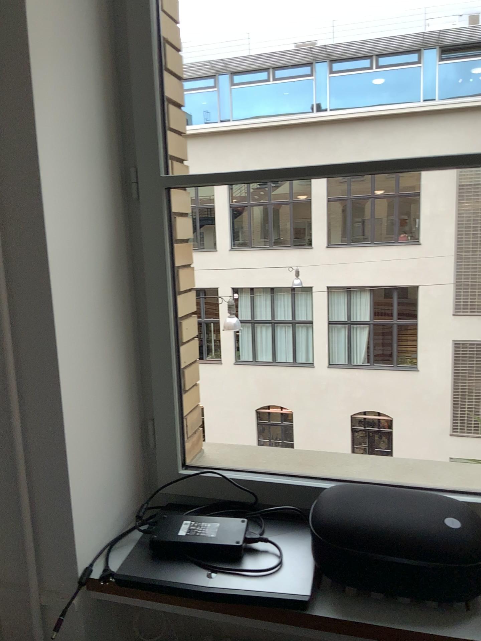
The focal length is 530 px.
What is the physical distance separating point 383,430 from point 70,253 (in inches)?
54.4

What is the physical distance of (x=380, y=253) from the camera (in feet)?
7.85

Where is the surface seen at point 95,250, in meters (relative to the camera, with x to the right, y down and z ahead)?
(-0.31, -0.13, 1.13)

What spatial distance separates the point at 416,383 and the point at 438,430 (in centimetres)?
24

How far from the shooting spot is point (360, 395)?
261 centimetres

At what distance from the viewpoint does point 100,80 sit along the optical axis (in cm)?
114

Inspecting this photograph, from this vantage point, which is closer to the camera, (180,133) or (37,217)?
(37,217)

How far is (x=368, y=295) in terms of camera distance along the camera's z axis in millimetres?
2635

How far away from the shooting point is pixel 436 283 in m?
2.39

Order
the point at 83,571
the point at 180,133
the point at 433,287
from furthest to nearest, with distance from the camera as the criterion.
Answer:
the point at 433,287, the point at 180,133, the point at 83,571

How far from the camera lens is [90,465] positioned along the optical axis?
111cm

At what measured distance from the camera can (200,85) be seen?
3.75 m

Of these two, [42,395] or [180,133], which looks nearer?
[42,395]

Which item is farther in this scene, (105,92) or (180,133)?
(180,133)

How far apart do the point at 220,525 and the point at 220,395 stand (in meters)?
1.56

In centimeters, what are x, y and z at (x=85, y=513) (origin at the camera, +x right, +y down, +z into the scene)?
(-32, 41, 110)

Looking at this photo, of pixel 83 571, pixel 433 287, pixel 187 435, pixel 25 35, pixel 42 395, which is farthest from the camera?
pixel 433 287

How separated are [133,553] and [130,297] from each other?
56 cm

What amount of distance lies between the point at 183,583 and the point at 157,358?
19.3 inches

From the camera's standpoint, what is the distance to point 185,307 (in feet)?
5.08

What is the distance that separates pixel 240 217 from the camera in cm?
432

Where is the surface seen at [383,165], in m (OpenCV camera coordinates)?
(0.29, -0.30, 1.09)

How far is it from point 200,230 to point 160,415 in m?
2.60
